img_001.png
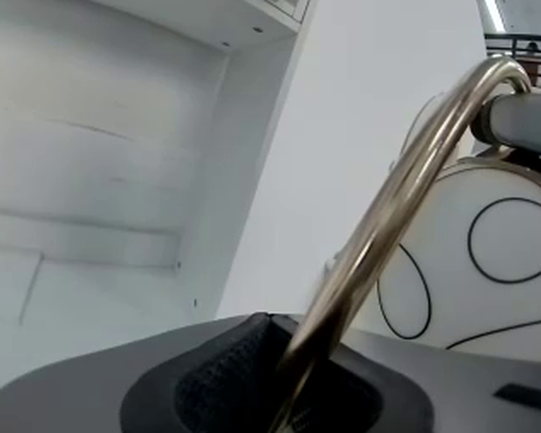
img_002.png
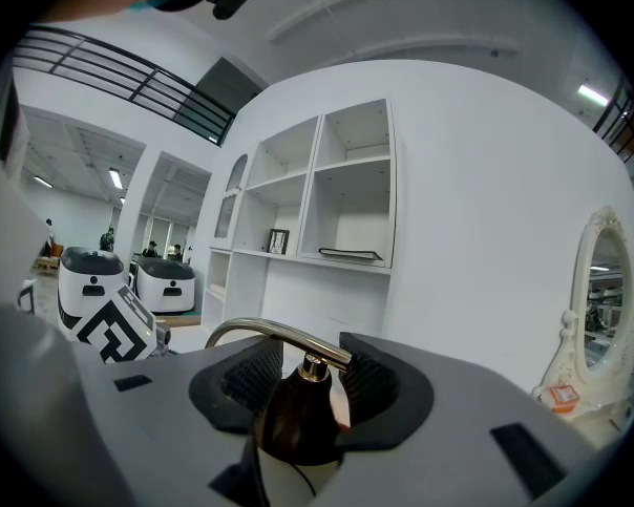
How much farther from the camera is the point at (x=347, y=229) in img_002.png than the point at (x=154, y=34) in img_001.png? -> 293 millimetres.
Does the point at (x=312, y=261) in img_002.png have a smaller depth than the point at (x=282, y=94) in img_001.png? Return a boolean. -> False
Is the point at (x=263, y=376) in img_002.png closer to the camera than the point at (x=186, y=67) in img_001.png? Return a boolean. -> True
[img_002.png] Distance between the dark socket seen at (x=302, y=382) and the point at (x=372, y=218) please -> 633 millimetres.
